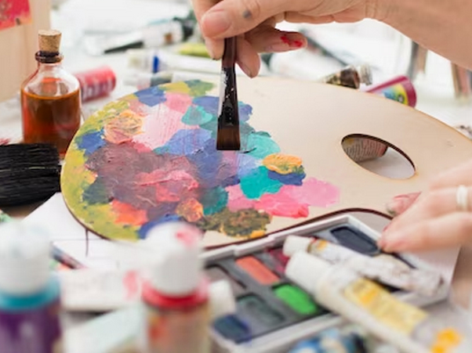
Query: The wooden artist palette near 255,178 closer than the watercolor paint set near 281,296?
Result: No.
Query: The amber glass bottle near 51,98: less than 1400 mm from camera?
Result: Yes.
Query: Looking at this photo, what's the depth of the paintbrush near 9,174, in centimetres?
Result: Approx. 98.6 cm.
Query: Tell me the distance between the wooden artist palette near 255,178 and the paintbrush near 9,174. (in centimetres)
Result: Approx. 16.8 cm.
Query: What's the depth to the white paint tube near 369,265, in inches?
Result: Approx. 33.5 in.
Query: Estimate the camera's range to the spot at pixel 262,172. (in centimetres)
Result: Approx. 98.5 cm.
